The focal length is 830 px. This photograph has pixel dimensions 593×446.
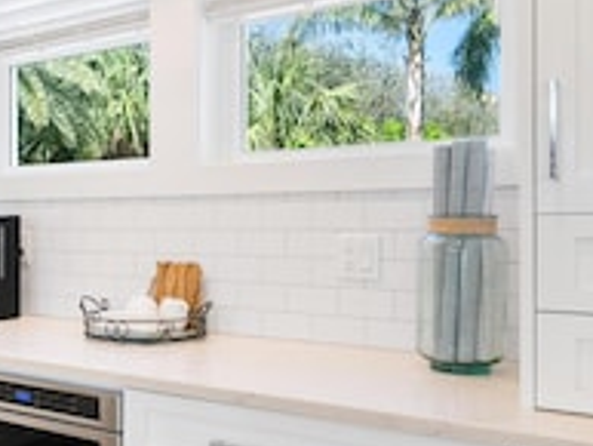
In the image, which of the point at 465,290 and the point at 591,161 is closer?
the point at 591,161

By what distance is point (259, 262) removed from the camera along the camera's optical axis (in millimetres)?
2395

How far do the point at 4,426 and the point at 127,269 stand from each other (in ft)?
2.52

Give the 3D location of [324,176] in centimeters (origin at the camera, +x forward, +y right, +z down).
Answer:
(226, 5, -12)

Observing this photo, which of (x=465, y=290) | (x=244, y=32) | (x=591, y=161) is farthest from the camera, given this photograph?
(x=244, y=32)

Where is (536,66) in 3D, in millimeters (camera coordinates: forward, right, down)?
(1557, 406, -279)

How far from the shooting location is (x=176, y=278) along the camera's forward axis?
98.1 inches

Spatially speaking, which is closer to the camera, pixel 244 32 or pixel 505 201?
pixel 505 201

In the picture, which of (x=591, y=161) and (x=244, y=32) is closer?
(x=591, y=161)

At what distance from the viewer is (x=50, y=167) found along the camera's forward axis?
2891 mm

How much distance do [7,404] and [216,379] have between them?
1.99 feet

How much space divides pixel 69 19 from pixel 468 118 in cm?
143

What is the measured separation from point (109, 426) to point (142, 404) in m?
0.11

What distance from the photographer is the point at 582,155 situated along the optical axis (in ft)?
4.99

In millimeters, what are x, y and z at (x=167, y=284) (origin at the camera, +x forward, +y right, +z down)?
(2494, -408, 186)

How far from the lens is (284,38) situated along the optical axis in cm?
250

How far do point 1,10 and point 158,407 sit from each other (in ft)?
6.07

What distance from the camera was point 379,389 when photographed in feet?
5.61

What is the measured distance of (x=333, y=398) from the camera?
1598 millimetres

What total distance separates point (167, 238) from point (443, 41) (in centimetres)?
99

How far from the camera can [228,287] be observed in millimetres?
2444

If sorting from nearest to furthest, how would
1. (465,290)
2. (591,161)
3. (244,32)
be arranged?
(591,161), (465,290), (244,32)

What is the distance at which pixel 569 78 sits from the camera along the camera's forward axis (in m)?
1.52
